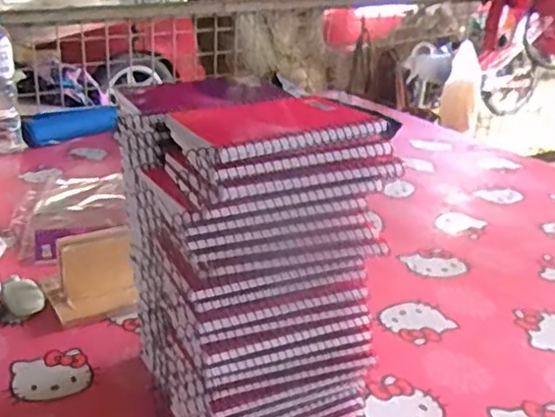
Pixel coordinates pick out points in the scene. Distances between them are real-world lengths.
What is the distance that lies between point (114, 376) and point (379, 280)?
353mm

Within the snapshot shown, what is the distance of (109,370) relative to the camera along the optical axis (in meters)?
0.646

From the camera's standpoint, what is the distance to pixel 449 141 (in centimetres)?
137.7

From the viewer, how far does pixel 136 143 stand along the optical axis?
481mm

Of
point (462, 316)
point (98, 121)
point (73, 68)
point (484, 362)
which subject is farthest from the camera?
point (73, 68)

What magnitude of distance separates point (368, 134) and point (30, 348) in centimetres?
42.8

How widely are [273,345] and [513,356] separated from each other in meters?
0.364

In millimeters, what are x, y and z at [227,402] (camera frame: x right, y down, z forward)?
(-36, 136, 462)

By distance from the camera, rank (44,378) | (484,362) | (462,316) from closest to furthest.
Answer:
(44,378), (484,362), (462,316)

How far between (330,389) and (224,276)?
0.138 m

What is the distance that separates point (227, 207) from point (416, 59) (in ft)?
5.114

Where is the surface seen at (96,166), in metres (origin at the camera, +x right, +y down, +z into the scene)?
(-0.338, -0.078, 1.183)

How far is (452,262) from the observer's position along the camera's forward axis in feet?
2.949

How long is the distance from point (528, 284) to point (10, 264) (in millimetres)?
652

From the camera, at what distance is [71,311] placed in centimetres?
71.6

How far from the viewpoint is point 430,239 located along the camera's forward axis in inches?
38.77

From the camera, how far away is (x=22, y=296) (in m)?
0.705

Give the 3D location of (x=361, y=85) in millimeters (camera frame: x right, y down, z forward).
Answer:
(226, -338, 1824)

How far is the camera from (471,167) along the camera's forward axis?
1243 mm

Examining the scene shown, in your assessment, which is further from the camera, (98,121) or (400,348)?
(98,121)

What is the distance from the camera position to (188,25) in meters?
1.524

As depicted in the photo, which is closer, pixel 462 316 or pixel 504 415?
pixel 504 415
